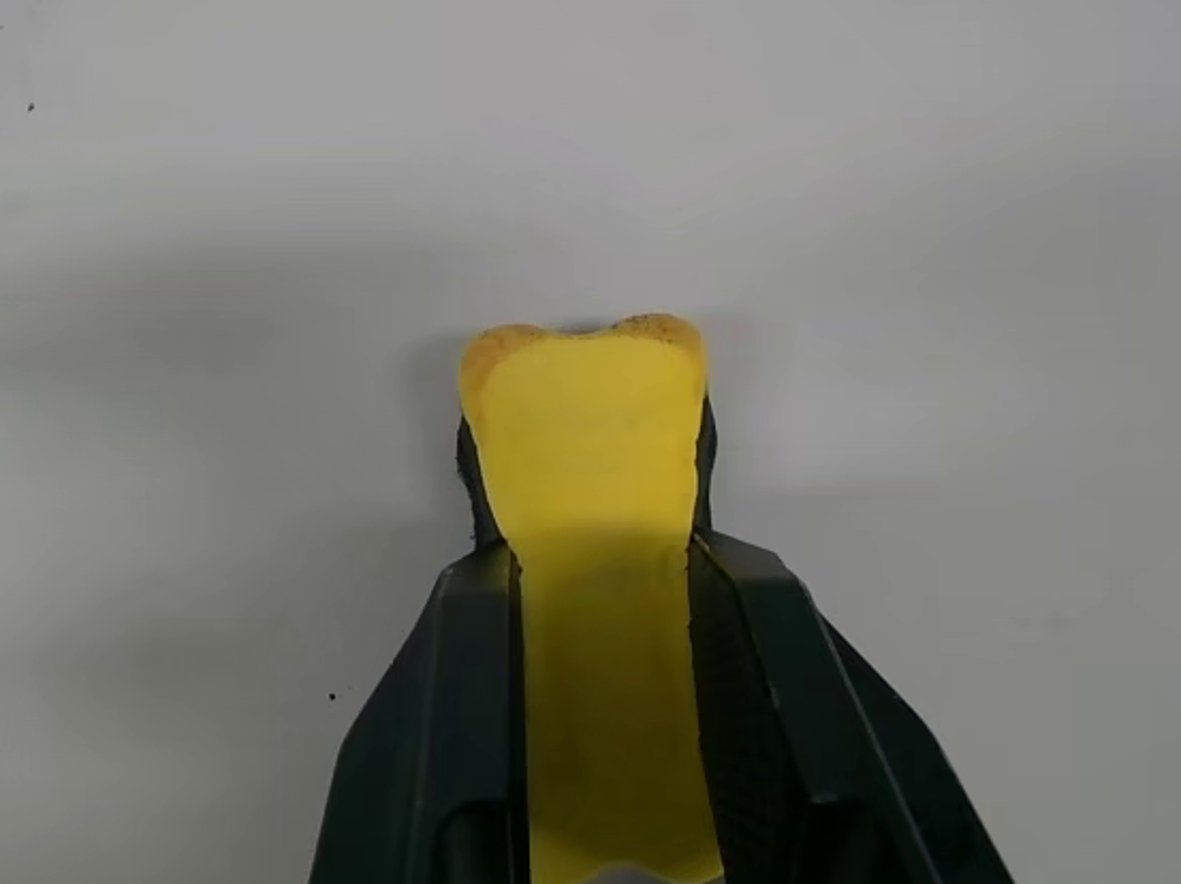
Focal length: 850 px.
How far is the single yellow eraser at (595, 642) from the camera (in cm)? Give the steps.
Actual size ≈ 6.0 cm
Edge pixels: (581, 331), (606, 868)
Apparent size = sqrt((606 - 581)^2 + (868 - 331)^2) = 538 px
Distance from the camera = focal length * actual size / apparent size = 850 * 6.0 / 538 = 9.5 cm
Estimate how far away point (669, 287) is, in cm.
11.9
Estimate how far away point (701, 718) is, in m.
0.088
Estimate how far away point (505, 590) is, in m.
0.079
